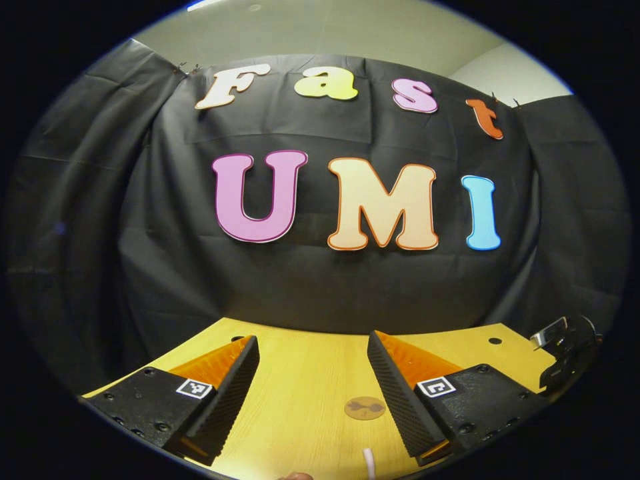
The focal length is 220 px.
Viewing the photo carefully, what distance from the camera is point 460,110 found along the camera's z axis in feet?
1.93

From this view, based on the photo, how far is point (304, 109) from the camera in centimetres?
59.7

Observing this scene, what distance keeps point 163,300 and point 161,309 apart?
45 mm

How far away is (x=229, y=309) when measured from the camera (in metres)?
0.65

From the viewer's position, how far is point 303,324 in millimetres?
645

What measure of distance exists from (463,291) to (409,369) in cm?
70.2

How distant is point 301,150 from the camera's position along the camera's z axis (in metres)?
0.60

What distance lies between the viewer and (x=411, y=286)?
61.8 cm

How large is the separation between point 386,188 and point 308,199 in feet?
0.78

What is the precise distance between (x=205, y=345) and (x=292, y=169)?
623mm

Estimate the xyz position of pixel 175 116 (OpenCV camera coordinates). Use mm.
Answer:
(-586, -584, 579)

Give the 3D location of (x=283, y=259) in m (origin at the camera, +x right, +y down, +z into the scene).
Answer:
(-0.109, 0.066, 0.618)

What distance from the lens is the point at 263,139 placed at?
0.60 m

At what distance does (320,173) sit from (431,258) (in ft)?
1.49

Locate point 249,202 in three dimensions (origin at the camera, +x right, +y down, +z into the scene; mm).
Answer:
(-211, -129, 603)

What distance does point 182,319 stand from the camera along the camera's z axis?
58.4 centimetres

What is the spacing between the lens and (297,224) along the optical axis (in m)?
0.61

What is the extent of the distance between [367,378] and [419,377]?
445 millimetres
